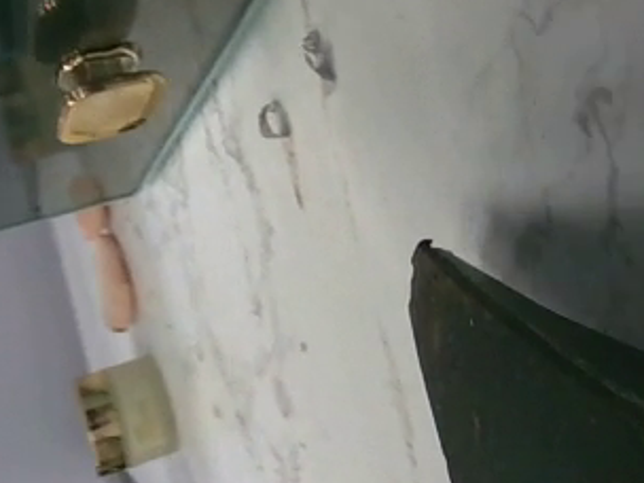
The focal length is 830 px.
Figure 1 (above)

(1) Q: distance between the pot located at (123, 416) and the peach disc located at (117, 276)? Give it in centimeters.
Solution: 7.7
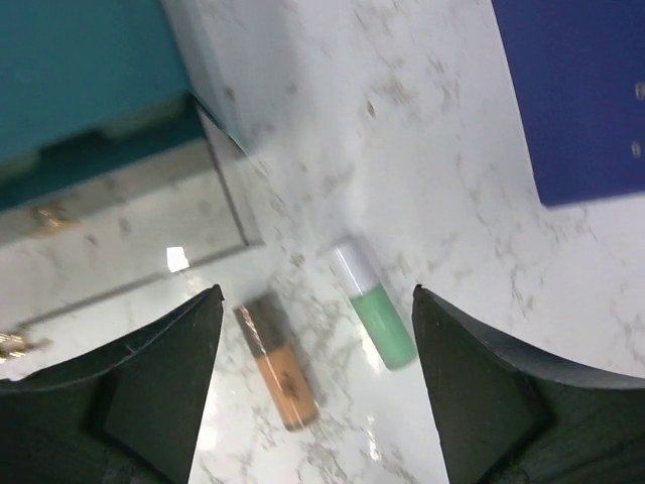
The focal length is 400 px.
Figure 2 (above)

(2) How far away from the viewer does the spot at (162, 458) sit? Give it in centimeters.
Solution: 9.3
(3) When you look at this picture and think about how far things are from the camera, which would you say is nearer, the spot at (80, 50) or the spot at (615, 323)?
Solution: spot at (80, 50)
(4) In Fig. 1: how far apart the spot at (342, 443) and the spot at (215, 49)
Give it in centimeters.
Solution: 11.7
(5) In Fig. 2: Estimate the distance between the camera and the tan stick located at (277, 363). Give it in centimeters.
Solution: 32.8
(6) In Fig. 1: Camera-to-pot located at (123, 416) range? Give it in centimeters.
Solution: 44.4
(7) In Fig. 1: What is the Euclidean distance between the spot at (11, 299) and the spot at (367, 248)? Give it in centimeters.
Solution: 66.1
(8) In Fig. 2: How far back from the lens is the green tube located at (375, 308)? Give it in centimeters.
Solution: 32.9
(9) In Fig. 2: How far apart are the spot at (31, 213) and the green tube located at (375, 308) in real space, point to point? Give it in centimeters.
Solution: 28.5
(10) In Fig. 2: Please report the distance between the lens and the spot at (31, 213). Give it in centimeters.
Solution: 30.8
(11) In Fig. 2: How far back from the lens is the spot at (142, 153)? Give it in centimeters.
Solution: 27.2
